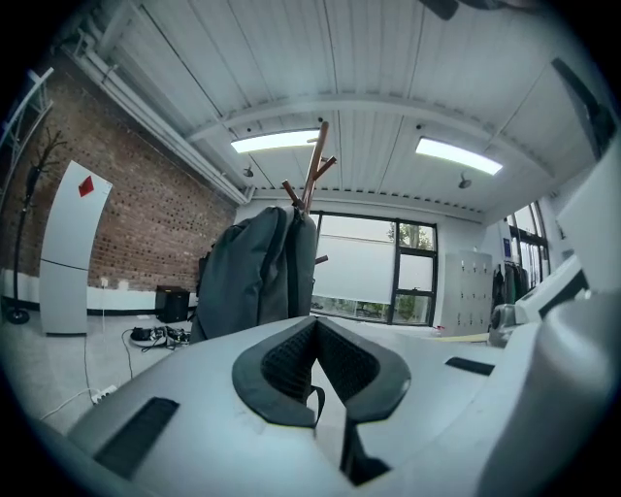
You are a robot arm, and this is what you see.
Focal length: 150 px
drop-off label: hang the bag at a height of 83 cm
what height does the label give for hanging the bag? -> the label says 83 cm.
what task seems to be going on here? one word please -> unclear
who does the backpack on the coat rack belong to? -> can't tell from the photo
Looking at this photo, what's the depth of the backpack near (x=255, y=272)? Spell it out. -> Seventeen centimetres
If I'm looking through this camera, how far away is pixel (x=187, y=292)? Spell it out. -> One hundred eighty-two centimetres
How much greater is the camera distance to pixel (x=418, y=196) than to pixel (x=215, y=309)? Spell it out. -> Two hundred fourteen centimetres
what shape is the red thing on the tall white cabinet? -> a diamond
